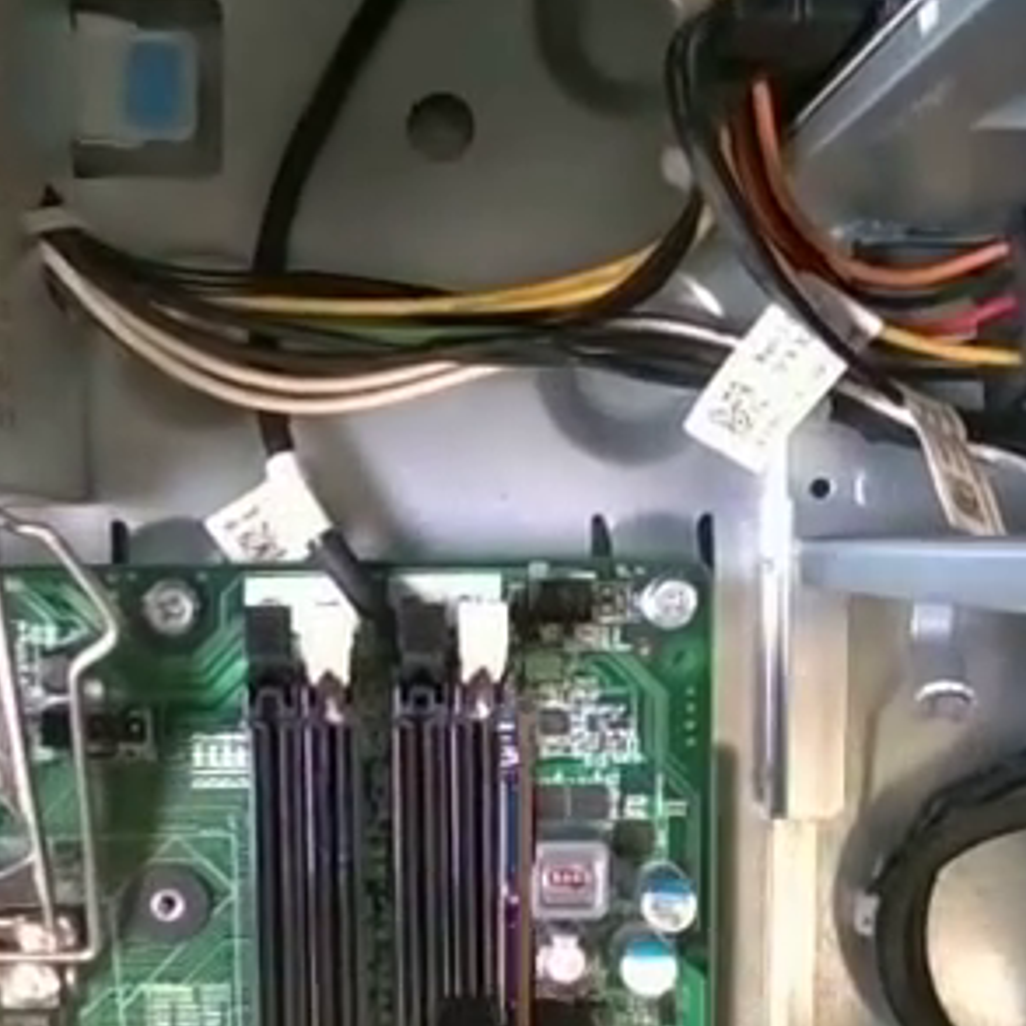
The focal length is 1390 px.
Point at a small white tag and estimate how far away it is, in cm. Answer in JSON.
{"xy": [779, 376], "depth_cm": 17.6}
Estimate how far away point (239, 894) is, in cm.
20.3
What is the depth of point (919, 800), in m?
0.221
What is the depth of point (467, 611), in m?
0.187
